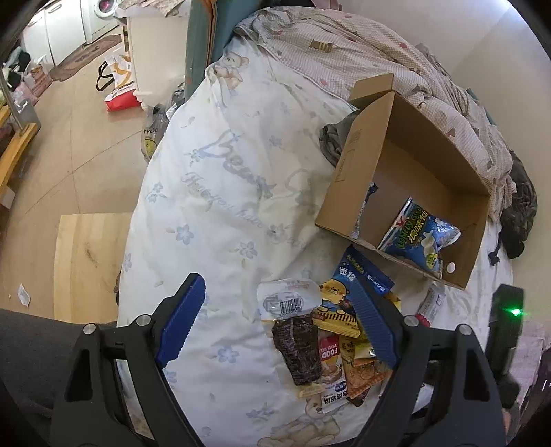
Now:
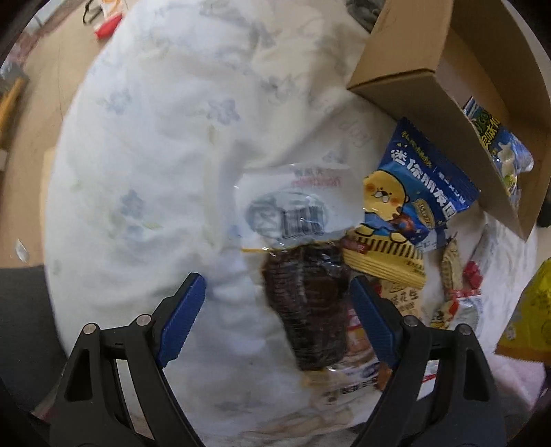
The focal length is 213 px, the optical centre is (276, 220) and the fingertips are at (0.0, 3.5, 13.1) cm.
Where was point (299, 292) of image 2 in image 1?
[291, 339]
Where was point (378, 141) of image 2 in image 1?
[333, 255]
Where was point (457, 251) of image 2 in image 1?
[398, 311]
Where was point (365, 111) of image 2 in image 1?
[325, 238]
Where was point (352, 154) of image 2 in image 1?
[317, 266]
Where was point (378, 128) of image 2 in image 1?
[334, 247]
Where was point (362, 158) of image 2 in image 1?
[323, 268]
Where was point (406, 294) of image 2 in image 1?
[345, 344]
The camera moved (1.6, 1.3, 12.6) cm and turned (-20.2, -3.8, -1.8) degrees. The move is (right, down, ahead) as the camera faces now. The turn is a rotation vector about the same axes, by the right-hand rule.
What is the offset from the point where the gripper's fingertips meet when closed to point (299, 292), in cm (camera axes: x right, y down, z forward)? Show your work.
In image 1: (291, 339)
Lens distortion: too large to triangulate
Estimated depth ≈ 11.1 cm
Right of the camera = (x − centre x) × depth / focal length = (299 − 276) × 11.1 / 213 = 1.2 cm
Down from the camera = (y − centre y) × depth / focal length = (292 − 220) × 11.1 / 213 = 3.8 cm
From the fingertips = (right, down, depth) − fingertips = (1.2, 3.8, 11.1) − (0.0, 3.5, 13.1) = (1.2, 0.3, -2.0) cm
Between the fingers? yes
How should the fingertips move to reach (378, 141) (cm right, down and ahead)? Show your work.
In image 1: (333, 255)
Lens distortion: too large to triangulate
Estimated depth ≈ 14.2 cm
Right of the camera ≈ 7.8 cm
Down from the camera ≈ -6.1 cm
From the fingertips = (right, down, depth) − fingertips = (7.8, -6.1, 14.2) − (0.0, 3.5, 13.1) = (7.8, -9.6, 1.1) cm
Between the fingers? no
